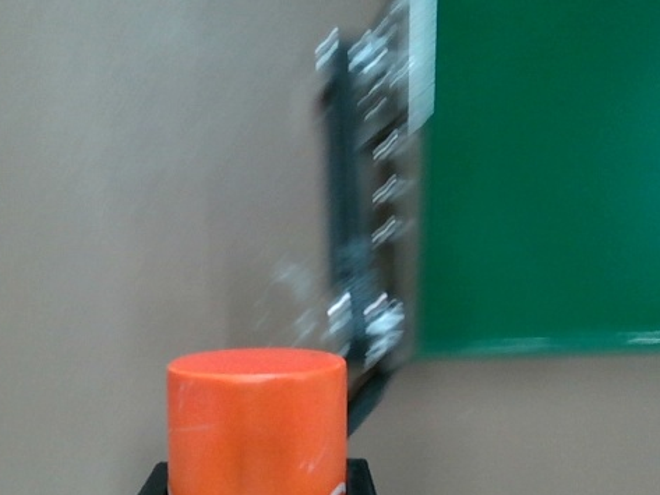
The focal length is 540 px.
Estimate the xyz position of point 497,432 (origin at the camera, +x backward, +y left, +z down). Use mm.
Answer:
(-264, -82, 91)

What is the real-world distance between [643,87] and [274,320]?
16.8cm

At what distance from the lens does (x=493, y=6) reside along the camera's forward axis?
0.190 m

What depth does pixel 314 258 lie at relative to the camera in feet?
0.812

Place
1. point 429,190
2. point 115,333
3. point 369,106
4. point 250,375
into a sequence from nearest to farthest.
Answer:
point 250,375, point 429,190, point 369,106, point 115,333

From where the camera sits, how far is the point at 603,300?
20.1cm

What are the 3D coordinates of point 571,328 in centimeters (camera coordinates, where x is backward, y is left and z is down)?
(-19.9, -8.7, 3.0)

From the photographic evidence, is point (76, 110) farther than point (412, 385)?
No

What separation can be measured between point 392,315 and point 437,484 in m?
0.119

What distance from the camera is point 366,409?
247mm

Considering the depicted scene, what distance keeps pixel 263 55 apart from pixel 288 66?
12 millimetres

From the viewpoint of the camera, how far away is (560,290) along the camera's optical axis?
19.7cm

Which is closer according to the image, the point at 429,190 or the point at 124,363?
the point at 429,190

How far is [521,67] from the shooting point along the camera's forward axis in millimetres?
192

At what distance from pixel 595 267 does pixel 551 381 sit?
9.3cm

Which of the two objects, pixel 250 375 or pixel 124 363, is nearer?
pixel 250 375

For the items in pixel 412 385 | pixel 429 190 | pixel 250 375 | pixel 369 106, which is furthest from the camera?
pixel 412 385

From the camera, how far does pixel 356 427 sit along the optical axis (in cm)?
24.6

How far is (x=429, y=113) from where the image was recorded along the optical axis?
0.611 feet

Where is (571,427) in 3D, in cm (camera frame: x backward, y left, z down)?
(-27.2, -12.1, 9.0)

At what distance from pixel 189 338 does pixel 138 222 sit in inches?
2.18

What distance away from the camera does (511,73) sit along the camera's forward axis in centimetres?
19.1

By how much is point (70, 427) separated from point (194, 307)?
75 mm
